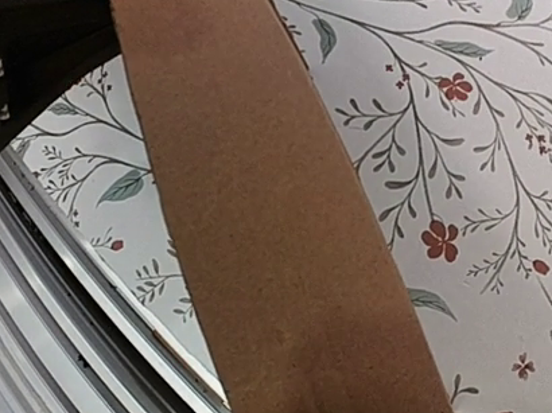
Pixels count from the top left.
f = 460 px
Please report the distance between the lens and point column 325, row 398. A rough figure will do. approx. 9cm
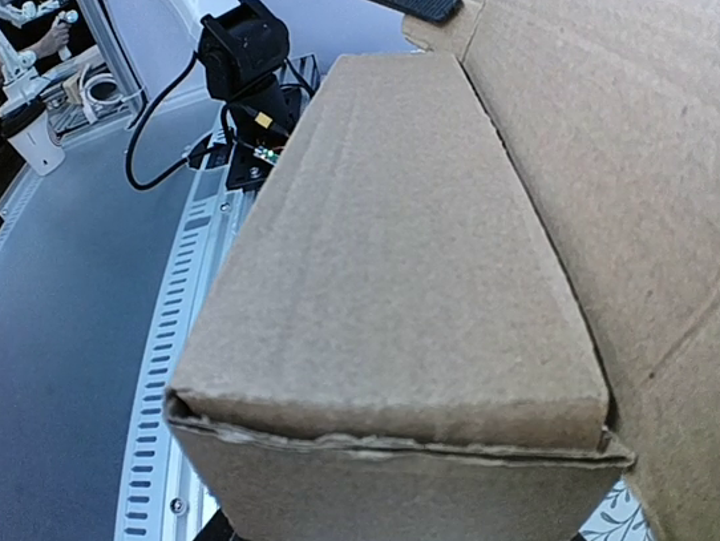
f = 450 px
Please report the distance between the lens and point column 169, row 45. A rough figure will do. approx. 60cm
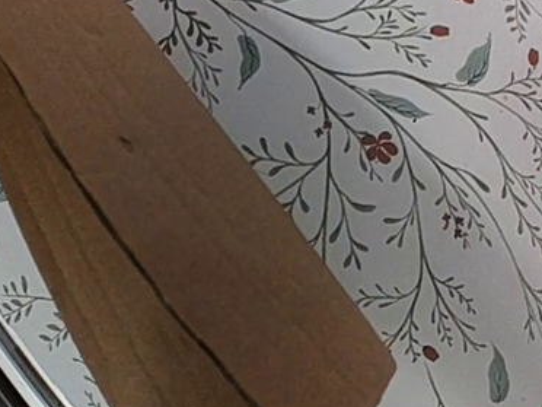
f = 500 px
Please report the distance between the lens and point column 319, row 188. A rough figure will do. approx. 21cm
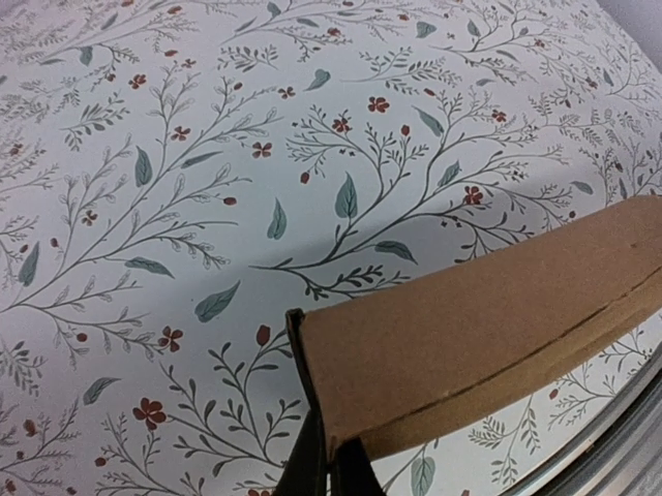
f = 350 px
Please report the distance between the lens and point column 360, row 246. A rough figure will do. approx. 21cm
